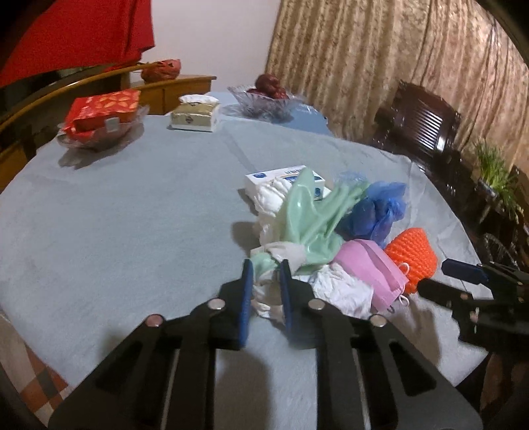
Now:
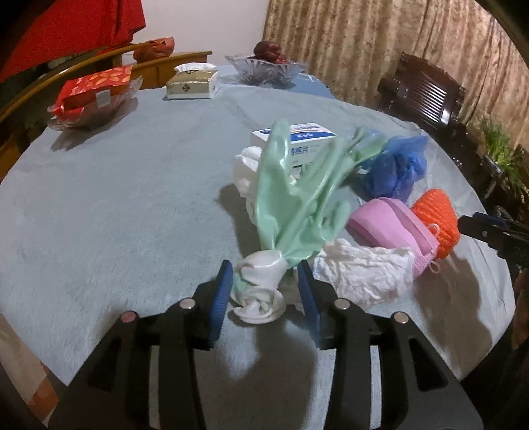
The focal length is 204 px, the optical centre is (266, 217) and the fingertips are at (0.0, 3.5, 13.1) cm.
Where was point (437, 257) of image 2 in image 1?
[406, 292]
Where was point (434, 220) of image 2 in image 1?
[405, 259]
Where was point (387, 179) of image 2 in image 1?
[365, 222]
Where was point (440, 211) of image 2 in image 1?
[413, 250]
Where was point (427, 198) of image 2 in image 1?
[401, 239]
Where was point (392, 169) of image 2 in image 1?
[370, 213]
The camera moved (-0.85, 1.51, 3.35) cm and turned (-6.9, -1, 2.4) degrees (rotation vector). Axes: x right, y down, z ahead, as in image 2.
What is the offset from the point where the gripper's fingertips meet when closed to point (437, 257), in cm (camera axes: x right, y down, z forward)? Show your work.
In image 1: (406, 292)
Lens distortion: too large to triangulate
Depth by eye ≈ 14.8 cm
Right of the camera ≈ 17.3 cm
Down from the camera ≈ 4.1 cm
From the fingertips = (right, down, depth) − fingertips = (17.3, 4.1, 14.8) − (0.0, 3.5, 13.1) = (17.3, 0.6, 1.7) cm
Between the fingers? no
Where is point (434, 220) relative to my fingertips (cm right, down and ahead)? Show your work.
In image 1: (405, 259)
Lens distortion: too large to triangulate
Depth by eye ≈ 15.3 cm
Right of the camera ≈ 16.9 cm
Down from the camera ≈ 0.3 cm
From the fingertips = (right, down, depth) − fingertips = (16.9, 0.3, 15.3) − (0.0, 3.5, 13.1) = (16.9, -3.2, 2.2) cm
Between the fingers? no
